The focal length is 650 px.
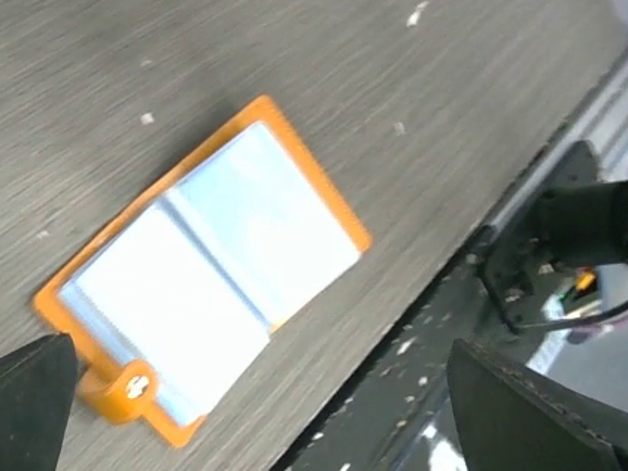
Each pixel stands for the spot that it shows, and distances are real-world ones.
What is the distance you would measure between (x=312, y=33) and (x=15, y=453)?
13.43 inches

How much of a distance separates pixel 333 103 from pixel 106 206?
0.17m

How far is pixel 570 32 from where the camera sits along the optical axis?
611 millimetres

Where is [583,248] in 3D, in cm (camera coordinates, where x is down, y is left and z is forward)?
(1.0, -20.2, 49.6)

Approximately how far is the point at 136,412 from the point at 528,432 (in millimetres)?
204

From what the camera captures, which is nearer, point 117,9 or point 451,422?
point 117,9

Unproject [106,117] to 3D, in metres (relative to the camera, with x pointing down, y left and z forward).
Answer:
(-0.057, 0.101, 0.310)

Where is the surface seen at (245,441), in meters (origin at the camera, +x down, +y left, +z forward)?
(0.111, 0.037, 0.339)

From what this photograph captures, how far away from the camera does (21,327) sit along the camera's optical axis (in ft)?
0.90

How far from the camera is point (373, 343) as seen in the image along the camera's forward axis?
40.7 centimetres

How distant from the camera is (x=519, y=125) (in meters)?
0.54

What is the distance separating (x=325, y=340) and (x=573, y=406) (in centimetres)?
28.6

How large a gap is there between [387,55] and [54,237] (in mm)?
260

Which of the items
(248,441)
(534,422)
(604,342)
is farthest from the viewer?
(604,342)

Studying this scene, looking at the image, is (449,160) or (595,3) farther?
(595,3)

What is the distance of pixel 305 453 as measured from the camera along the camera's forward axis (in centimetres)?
36.3

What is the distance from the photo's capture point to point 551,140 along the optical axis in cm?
57.4

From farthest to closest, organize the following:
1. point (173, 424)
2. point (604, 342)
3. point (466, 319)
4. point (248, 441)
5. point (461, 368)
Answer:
point (604, 342) > point (466, 319) > point (248, 441) > point (173, 424) > point (461, 368)

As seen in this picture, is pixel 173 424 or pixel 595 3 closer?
pixel 173 424

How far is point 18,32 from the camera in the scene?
0.944 ft

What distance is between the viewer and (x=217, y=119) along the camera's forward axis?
1.153 feet

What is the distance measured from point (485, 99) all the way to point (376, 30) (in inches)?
4.72

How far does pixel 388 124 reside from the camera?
439 mm
